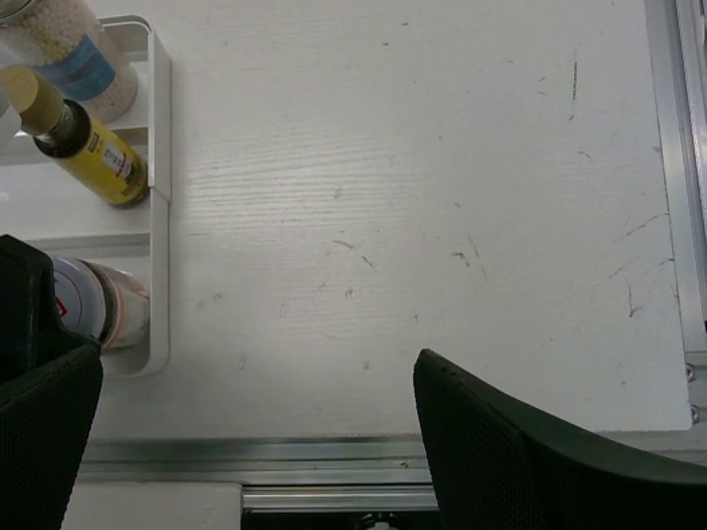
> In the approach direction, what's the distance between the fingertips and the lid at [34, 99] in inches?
6.4 inches
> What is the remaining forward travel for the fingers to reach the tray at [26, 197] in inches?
9.8 inches
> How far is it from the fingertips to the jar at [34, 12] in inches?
10.4 inches
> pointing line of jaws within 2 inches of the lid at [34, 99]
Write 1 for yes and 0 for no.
0
